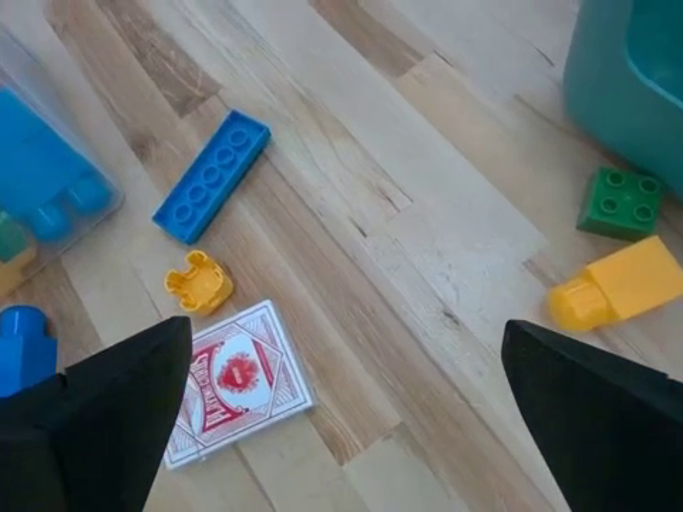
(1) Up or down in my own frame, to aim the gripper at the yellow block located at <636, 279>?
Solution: Move the gripper down.
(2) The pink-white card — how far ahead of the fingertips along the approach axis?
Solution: I'd say 124 mm.
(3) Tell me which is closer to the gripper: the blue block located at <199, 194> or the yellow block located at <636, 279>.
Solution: That would be the yellow block.
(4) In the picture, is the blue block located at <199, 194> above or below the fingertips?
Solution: In the picture, the blue block located at <199, 194> is above the fingertips.
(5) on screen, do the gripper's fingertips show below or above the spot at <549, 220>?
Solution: In the photo, the gripper's fingertips are below the spot at <549, 220>.
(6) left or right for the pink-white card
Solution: Left for the pink-white card.
